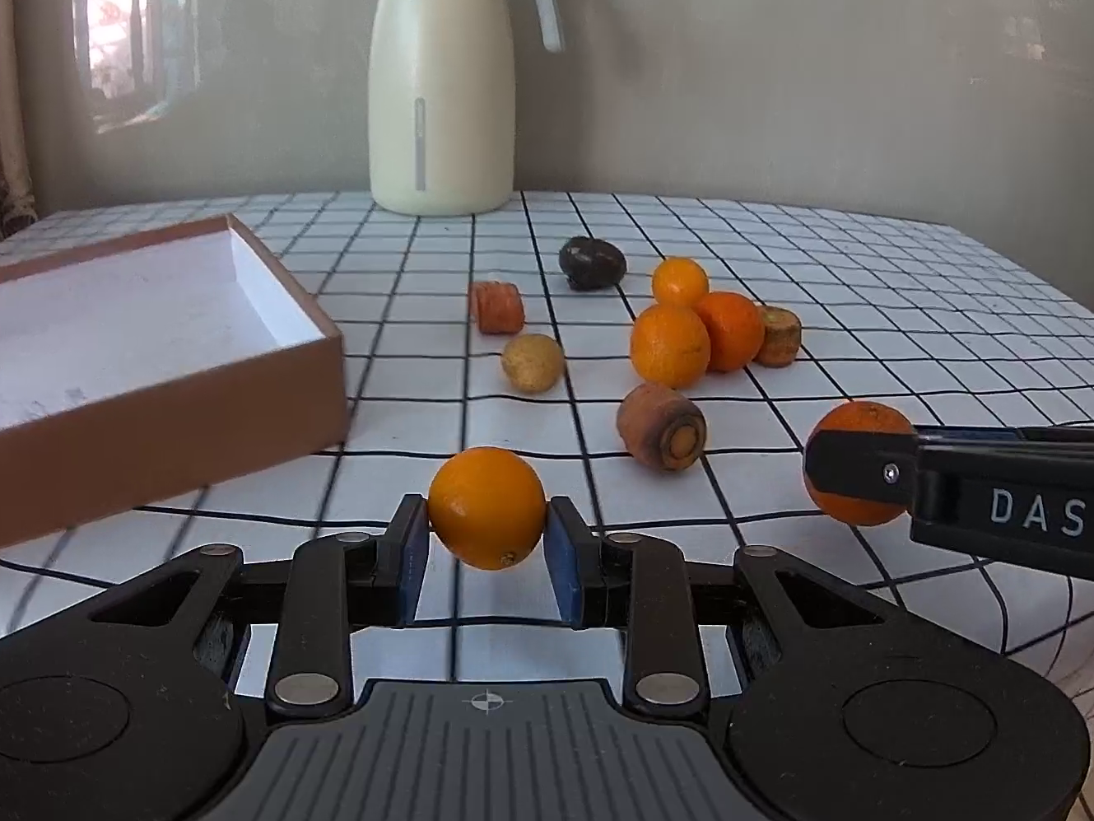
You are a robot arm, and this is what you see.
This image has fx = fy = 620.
The camera sees the bigger orange at (486, 498) at a depth of 0.14 metres.
The breadth of the bigger orange at (486, 498) is about 0.03 metres.
Side to side, the width of the dark fruit at (591, 264) is about 0.04 metres.
Measured from the camera, the closer of the cream thermos jug and the dark fruit at (591, 264) is the dark fruit.
